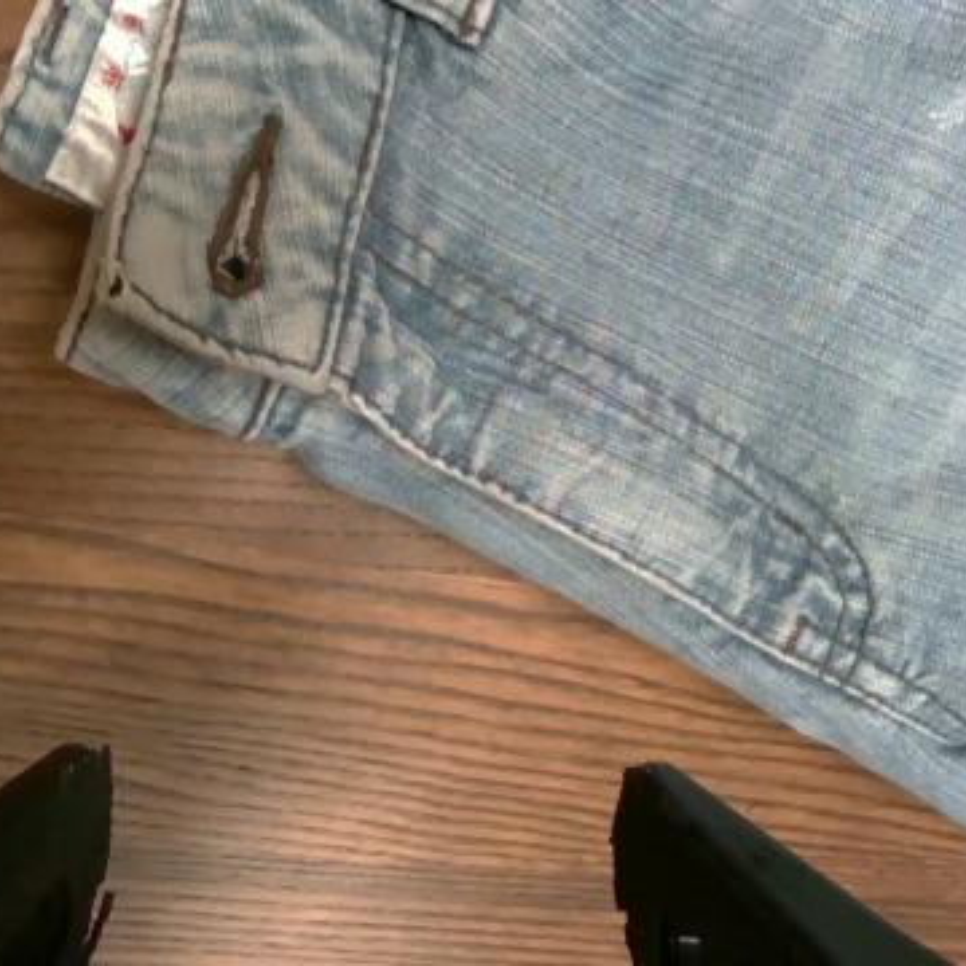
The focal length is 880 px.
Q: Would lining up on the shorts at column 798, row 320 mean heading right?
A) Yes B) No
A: A)
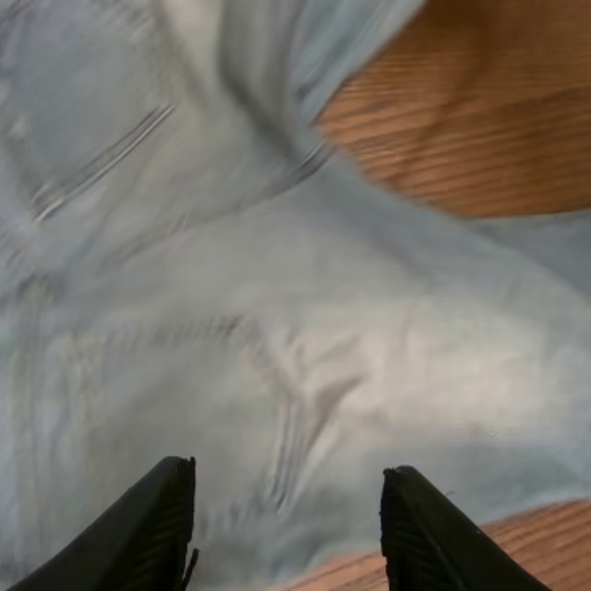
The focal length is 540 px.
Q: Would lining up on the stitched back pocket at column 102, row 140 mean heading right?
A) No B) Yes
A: A)
